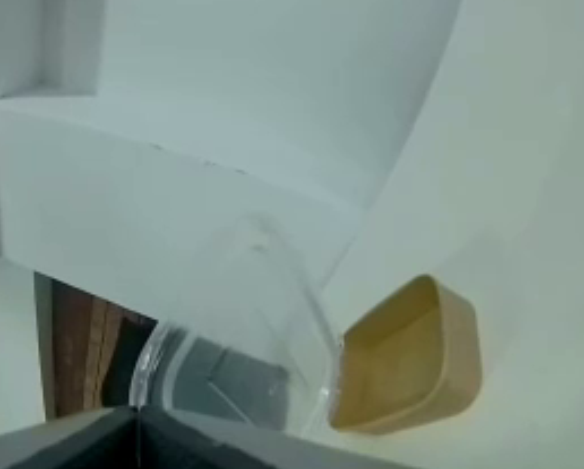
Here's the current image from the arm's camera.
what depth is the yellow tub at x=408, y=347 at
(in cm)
about 35.3 centimeters
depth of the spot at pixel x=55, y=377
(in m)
about 1.110 meters
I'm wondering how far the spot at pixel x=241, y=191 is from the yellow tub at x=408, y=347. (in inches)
about 13.0 inches
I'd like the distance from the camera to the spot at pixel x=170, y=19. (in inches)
about 22.1 inches
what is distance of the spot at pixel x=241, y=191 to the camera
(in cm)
about 54.9 centimeters
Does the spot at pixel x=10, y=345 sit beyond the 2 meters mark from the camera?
no
